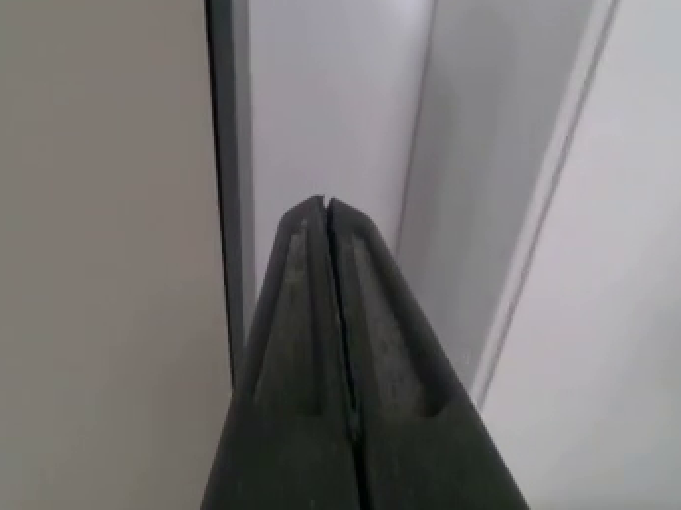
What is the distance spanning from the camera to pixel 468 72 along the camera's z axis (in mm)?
503

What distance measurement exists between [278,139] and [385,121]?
110mm

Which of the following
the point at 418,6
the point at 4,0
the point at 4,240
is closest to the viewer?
the point at 4,0

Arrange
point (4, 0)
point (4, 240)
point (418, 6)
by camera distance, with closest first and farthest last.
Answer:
point (4, 0), point (4, 240), point (418, 6)

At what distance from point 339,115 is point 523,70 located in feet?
0.943

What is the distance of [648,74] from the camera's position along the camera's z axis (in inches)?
13.01

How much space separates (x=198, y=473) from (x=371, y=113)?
37.9 cm

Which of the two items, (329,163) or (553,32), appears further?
(329,163)

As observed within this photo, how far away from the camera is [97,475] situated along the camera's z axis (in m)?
0.560

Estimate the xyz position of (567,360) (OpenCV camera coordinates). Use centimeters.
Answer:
(15.8, 7.5, 48.5)

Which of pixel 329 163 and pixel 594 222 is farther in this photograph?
pixel 329 163

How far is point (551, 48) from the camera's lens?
0.358m

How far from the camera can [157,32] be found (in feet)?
0.970

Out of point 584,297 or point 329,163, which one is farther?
point 329,163

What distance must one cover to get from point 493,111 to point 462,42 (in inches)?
3.63

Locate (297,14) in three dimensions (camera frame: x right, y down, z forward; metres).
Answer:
(-0.039, -0.215, 0.586)

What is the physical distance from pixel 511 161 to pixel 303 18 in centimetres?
26.9

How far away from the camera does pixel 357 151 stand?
2.276 ft

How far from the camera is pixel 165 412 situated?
19.56 inches

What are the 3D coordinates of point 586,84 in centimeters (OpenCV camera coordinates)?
(11.9, -8.3, 33.4)

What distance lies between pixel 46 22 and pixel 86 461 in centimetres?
39.0

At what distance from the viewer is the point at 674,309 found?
18.12 inches

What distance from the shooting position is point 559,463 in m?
0.591
